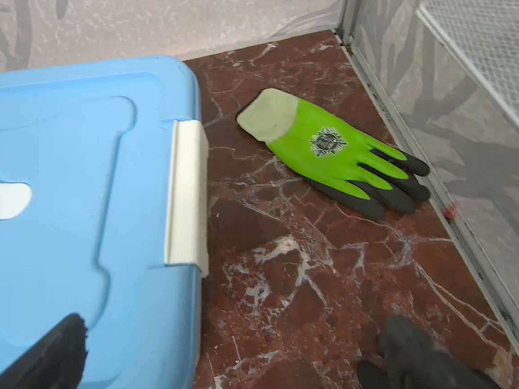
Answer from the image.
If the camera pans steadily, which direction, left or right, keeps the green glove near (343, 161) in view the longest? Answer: right
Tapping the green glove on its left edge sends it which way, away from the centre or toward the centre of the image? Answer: away from the centre
